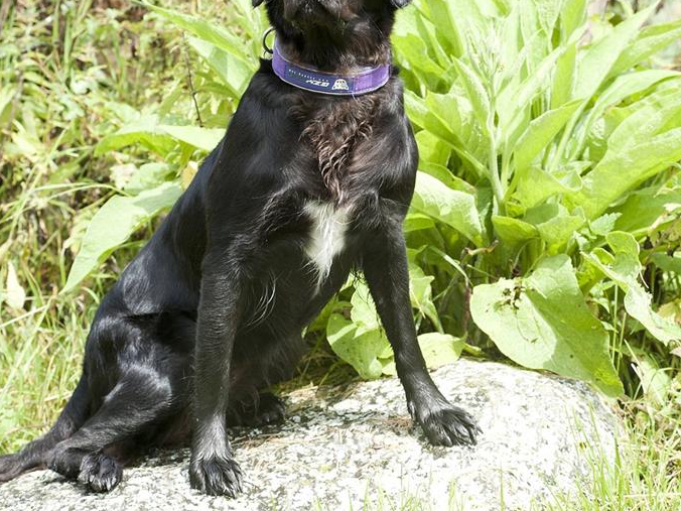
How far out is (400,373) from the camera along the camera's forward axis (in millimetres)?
3106

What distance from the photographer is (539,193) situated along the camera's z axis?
10.8 ft

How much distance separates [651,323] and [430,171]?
80cm

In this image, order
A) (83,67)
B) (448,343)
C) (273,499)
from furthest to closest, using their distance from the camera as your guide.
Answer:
1. (83,67)
2. (448,343)
3. (273,499)

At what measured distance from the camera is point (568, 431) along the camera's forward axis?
306 centimetres

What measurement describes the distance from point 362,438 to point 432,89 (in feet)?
4.01

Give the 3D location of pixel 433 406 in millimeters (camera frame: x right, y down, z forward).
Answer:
(246, 398, 3061)

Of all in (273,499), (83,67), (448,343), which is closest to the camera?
(273,499)

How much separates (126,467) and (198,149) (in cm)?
101

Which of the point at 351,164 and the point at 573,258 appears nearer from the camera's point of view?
the point at 351,164

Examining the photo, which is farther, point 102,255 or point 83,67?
point 83,67

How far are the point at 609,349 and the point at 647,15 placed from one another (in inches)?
43.9

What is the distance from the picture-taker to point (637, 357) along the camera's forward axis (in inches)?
133

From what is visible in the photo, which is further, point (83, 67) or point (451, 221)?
point (83, 67)

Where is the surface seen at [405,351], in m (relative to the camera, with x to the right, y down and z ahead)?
(0.17, 0.25, 3.08)

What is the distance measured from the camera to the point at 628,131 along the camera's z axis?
11.2 feet

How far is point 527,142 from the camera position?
3295 mm

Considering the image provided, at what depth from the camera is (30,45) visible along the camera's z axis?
170 inches

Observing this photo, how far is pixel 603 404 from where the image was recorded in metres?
3.26

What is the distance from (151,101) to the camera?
4511 mm

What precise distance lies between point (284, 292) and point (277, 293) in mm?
20

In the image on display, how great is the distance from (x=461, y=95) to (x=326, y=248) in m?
0.87

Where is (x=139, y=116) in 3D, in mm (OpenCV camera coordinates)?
(-694, -481, 4031)
